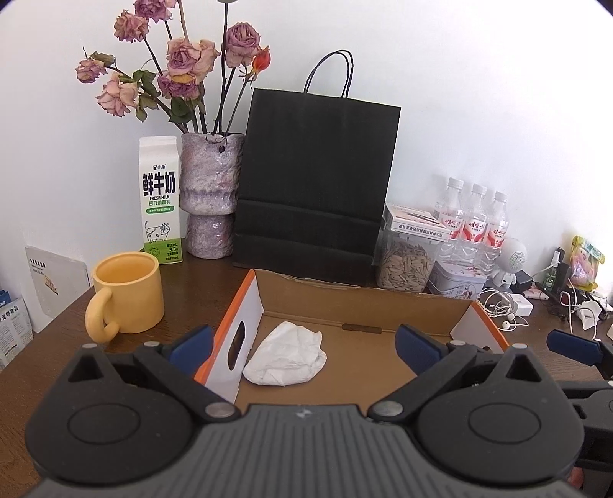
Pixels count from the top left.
Checking: how far is the surface at (69, 346) from my camera right now? Answer in cm. -> 26.2cm
depth of the surface at (465, 192)
Answer in cm. -> 53.4cm
Tell me the distance from the viewpoint to the surface at (314, 87). Answer in cm. -> 49.5cm
Quick one: depth of the surface at (260, 231)? Answer in cm. -> 51.3cm
What is the direct line distance between the surface at (416, 68) and the surface at (465, 192)? Answer in cm. -> 28.3cm
